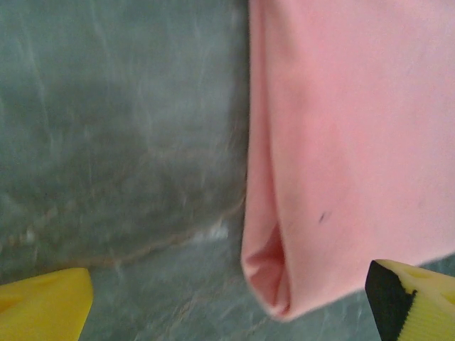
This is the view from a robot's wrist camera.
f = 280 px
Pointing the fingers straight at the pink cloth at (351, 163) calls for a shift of 5.9 cm right and 1.7 cm up.
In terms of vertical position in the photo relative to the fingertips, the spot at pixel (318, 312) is further down.
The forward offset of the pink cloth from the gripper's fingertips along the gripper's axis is 5.4 cm.
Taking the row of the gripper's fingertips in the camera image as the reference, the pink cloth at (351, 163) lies above it.
